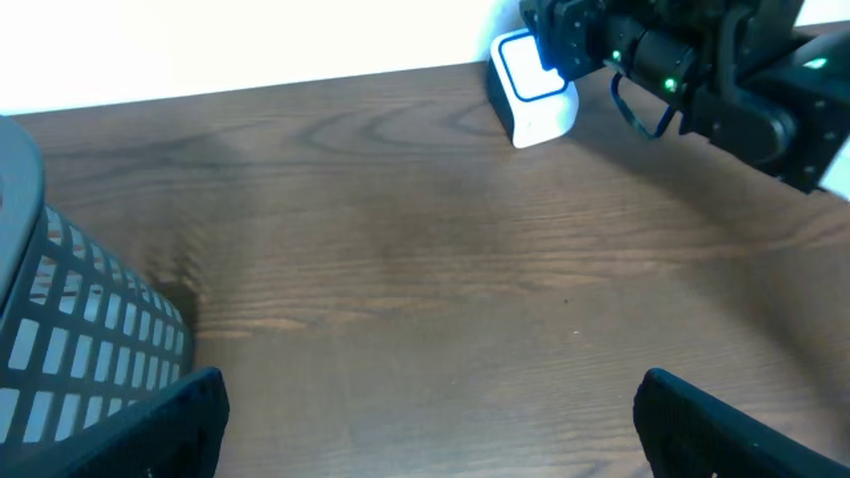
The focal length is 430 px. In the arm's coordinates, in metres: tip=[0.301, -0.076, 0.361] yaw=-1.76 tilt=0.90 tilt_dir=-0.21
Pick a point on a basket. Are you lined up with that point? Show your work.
Basket: pixel (96, 339)
Going straight down, the gripper lands at: (417, 431)
Error right in the picture ≈ -0.218 m
Error up in the picture ≈ 0.051 m
Picture right, in the arm's axes = (cos(yaw), sin(yaw)) = (cos(-1.76), sin(-1.76)) = (-0.188, -0.982)
Picture up, in the arm's axes = (-sin(yaw), cos(yaw)) = (0.982, -0.188)
Move = error right × picture right + error up × picture up = -0.218 × (-0.188, -0.982) + 0.051 × (0.982, -0.188) = (0.091, 0.204) m
Goal = tip + move = (0.301, -0.076) + (0.091, 0.204) = (0.392, 0.128) m
Length of the move = √(0.091² + 0.204²) = 0.223 m
Lined up (within 0.02 m)? 0.223 ≥ 0.02, so no
